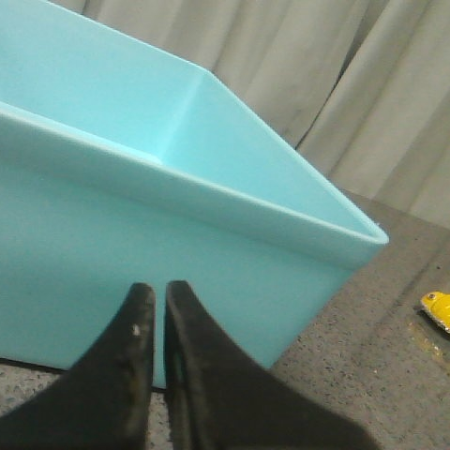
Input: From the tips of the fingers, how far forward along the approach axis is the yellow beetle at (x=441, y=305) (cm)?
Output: 24.4 cm
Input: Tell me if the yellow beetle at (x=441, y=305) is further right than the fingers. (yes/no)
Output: yes
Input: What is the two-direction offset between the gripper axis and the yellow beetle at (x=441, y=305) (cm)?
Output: right by 24.5 cm; down by 14.8 cm
